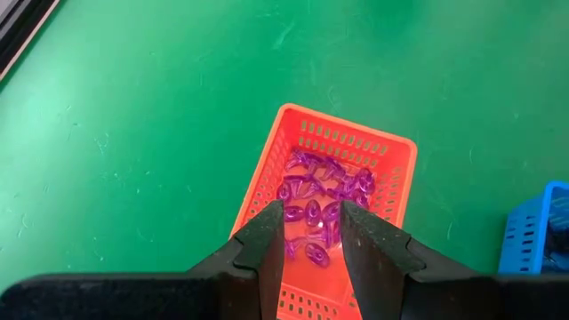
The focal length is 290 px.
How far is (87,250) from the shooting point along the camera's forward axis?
0.845ft

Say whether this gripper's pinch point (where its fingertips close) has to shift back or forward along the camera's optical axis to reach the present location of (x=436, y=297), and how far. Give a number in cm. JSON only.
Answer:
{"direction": "back", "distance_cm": 6.0}

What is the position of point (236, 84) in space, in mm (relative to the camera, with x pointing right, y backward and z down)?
(-54, -306, -83)

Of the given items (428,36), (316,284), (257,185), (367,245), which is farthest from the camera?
(428,36)

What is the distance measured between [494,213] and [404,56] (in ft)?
0.60

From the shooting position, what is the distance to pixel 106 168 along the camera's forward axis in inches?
11.00

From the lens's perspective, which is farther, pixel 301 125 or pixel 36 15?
pixel 36 15

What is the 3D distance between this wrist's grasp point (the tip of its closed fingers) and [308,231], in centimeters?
15.4

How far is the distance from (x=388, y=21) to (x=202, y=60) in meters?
0.22

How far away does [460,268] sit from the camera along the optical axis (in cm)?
6.0

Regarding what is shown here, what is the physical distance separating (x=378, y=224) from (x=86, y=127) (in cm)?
31.6

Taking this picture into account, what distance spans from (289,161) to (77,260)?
0.21 metres

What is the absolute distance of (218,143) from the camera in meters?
0.29

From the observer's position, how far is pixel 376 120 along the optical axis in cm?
29.3

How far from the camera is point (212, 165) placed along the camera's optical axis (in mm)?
280

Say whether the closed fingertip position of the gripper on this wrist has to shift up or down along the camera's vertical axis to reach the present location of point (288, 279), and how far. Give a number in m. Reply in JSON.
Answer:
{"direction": "down", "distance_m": 0.081}

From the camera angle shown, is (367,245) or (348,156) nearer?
(367,245)

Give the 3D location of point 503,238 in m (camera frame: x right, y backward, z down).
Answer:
(0.195, -0.256, 0.068)

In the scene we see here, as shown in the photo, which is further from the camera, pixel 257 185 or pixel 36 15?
pixel 36 15

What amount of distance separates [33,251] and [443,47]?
1.504 feet

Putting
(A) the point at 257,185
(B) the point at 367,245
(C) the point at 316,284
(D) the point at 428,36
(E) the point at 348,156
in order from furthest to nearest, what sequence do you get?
1. (D) the point at 428,36
2. (E) the point at 348,156
3. (C) the point at 316,284
4. (A) the point at 257,185
5. (B) the point at 367,245

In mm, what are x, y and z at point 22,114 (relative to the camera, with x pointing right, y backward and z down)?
(-275, -297, -51)

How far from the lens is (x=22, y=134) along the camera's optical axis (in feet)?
0.95

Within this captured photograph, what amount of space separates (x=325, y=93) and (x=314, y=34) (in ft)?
0.25

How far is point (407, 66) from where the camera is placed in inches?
12.29

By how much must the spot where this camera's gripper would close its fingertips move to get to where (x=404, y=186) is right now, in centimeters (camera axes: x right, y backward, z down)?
(7.8, -10.6, -0.2)

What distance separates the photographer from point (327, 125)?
0.24 metres
